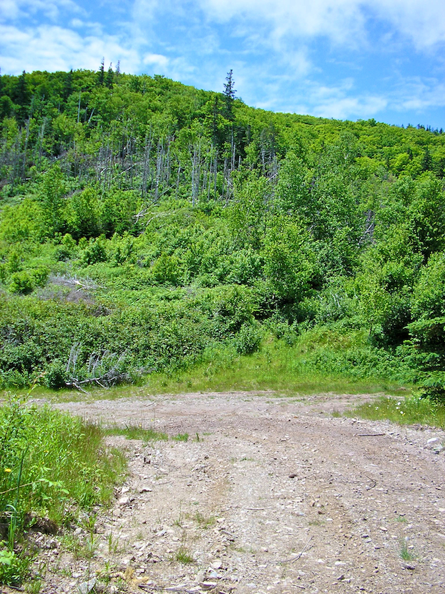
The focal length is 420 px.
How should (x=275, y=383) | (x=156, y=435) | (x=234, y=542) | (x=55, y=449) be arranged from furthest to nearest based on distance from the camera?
1. (x=275, y=383)
2. (x=156, y=435)
3. (x=55, y=449)
4. (x=234, y=542)

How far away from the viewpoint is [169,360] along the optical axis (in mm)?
19406

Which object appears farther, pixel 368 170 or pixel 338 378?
pixel 368 170

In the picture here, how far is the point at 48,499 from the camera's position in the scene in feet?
15.7

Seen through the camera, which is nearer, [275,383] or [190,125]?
[275,383]

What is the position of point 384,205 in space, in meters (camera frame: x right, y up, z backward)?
(12.23, 6.89, -31.44)

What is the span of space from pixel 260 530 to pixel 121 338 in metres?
15.5

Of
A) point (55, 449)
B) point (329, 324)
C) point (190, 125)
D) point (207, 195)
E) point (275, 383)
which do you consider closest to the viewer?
point (55, 449)

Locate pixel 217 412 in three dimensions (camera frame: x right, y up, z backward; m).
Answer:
(-0.14, -3.49, -12.66)

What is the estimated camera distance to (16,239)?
145ft

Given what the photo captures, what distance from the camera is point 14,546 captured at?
391 centimetres

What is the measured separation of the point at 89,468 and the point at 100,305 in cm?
1756

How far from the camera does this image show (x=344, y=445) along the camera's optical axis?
8773mm

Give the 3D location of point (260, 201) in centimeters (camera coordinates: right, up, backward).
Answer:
(338, 842, -3684)

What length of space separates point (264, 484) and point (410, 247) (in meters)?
19.9

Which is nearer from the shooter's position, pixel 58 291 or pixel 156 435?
pixel 156 435

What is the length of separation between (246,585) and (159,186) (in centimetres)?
5766

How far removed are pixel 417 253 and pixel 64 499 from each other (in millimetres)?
23400

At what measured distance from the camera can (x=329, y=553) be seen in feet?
15.3

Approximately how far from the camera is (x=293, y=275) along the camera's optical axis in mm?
24016

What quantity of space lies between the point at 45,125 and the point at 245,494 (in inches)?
3288

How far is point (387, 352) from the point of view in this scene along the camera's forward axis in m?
19.0

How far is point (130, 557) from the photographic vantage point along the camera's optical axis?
170 inches
